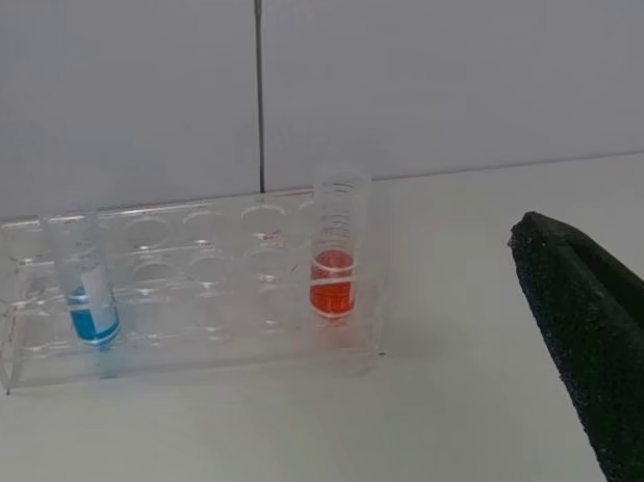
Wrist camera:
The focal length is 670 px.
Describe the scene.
A clear plastic rack sits on a white surface against a pale wall, holding a tube of blue liquid at the left and a tube of red liquid at the right. The rest of the rack looks empty. A dark, rough-textured gripper finger reaches in from the right edge.
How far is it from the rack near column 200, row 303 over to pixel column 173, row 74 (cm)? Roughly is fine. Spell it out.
Seventeen centimetres.
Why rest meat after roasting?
Resting helps the meat hold on to its juices when it is sliced.
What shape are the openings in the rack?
Round holes in rows
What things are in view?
A clear rack, a tube with blue liquid, a tube with red liquid, a white surface, a pale wall and a black gripper finger are in view.
